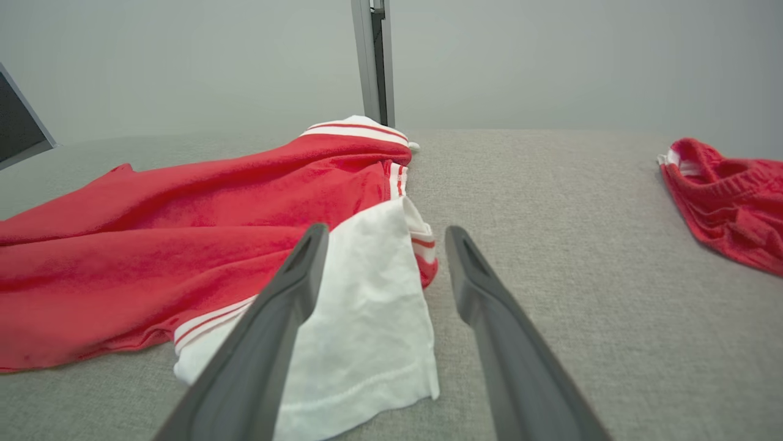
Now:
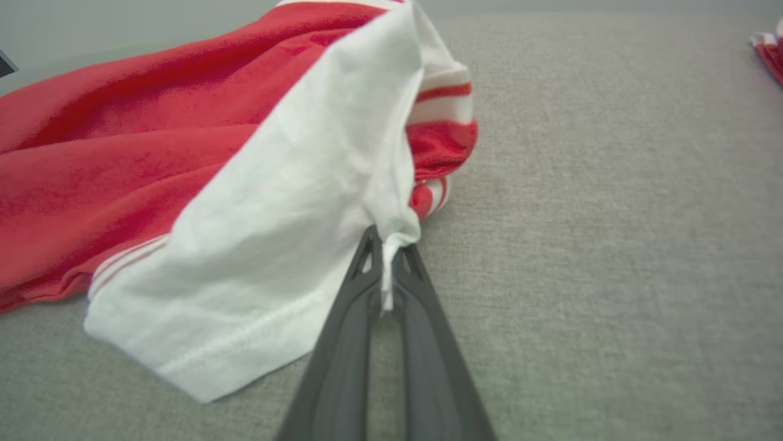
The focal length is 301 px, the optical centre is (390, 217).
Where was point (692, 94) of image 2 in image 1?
[603, 207]
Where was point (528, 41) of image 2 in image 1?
[489, 160]
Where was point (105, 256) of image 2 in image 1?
[178, 318]
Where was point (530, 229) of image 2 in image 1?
hidden
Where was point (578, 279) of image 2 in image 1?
hidden
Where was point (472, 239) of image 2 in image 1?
[437, 313]
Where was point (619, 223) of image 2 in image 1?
[538, 304]
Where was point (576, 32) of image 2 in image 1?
[525, 153]
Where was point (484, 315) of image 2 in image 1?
[443, 366]
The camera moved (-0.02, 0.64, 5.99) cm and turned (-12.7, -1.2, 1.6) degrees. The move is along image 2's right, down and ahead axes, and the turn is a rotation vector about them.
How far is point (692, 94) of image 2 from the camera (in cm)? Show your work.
Match in image 1: (603, 207)
Lens distortion: too large to triangulate
Depth ≈ 16.4 cm
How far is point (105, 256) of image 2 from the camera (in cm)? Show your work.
Match in image 1: (178, 318)
Lens distortion: too large to triangulate
Depth ≈ 11.5 cm
